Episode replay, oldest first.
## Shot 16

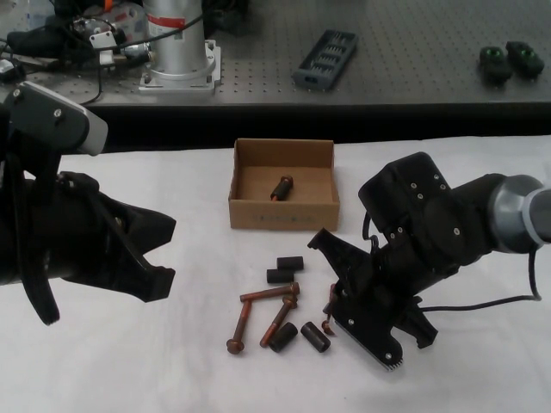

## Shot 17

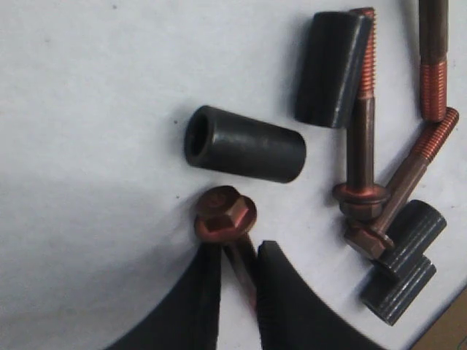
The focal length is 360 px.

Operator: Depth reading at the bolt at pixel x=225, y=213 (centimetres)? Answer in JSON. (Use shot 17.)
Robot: {"result_cm": 10.6}
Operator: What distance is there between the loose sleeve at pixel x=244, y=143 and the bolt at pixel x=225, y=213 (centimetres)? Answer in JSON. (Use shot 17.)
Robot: {"result_cm": 2.2}
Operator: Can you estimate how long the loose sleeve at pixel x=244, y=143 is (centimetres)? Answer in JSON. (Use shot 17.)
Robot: {"result_cm": 3.8}
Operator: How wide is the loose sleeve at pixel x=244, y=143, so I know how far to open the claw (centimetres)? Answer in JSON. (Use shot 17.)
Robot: {"result_cm": 1.7}
